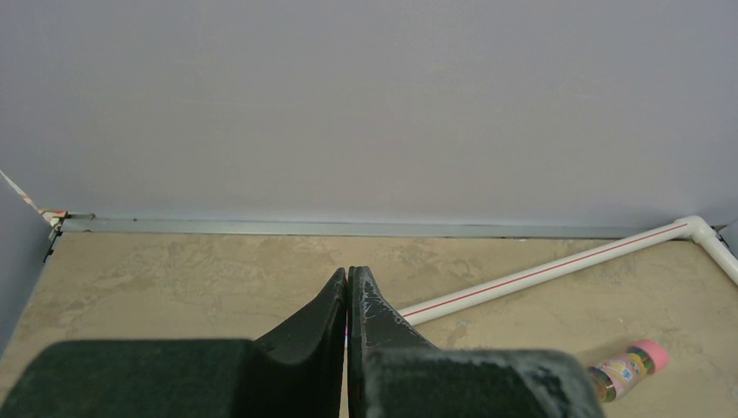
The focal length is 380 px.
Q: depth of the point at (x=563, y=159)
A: 20.4 in
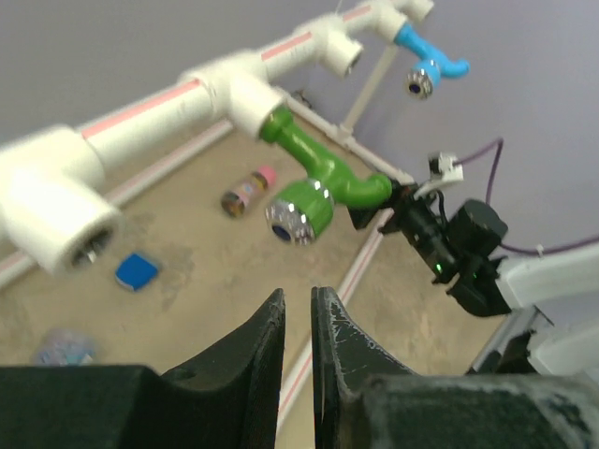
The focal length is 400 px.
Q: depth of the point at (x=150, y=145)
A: 9.0 in
